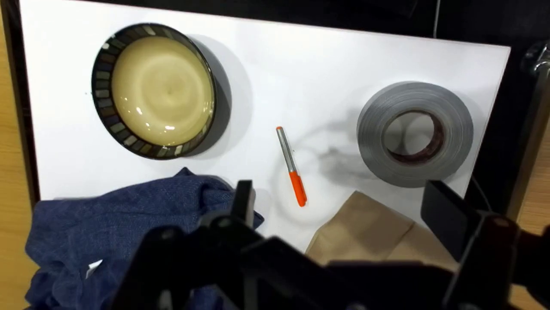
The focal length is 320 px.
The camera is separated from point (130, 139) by 50.5 cm.
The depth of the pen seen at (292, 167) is 52.3 cm.
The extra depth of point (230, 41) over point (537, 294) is 37.3 cm.
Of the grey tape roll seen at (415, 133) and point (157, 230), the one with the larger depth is the grey tape roll seen at (415, 133).
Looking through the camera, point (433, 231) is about 14.9 cm away.
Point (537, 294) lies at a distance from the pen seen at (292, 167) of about 41.7 cm.
